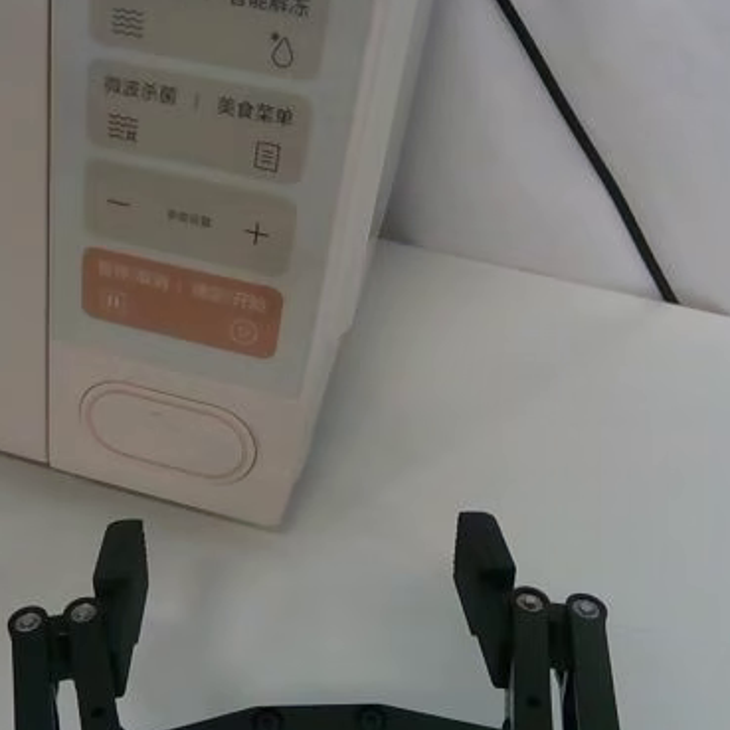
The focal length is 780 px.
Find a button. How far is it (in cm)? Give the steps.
Position in the image: (165, 432)
Edge pixels: (84, 411), (253, 453)
Size in pixels = sqrt((253 - 84)^2 + (453 - 411)^2) = 174 px
True size: about 5.5 cm
Depth = focal length * true size / size in pixels = 780 * 5.5 / 174 = 24.7 cm
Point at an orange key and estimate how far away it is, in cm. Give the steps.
Position in the image: (181, 307)
Edge pixels: (84, 280), (279, 325)
Size in pixels = sqrt((279 - 84)^2 + (325 - 280)^2) = 200 px
True size: about 5.8 cm
Depth = focal length * true size / size in pixels = 780 * 5.8 / 200 = 22.6 cm
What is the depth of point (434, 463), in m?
0.32
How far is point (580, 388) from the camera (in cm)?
38.1
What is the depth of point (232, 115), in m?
0.19
